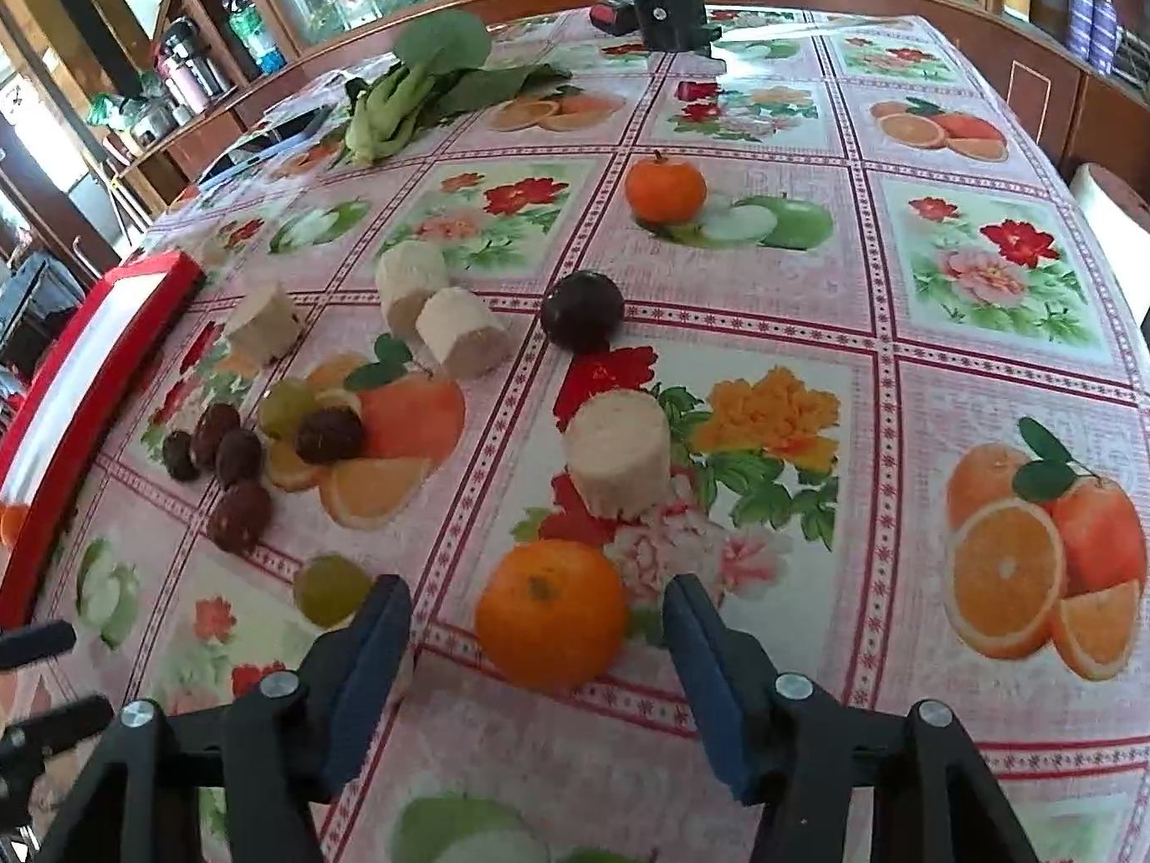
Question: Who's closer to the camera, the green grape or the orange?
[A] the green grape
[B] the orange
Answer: [B] the orange

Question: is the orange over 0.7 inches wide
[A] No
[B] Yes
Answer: [B] Yes

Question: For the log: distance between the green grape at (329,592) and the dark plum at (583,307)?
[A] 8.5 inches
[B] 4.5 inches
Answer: [B] 4.5 inches

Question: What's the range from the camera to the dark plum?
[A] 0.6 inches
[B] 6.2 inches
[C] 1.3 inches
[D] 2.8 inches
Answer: [B] 6.2 inches

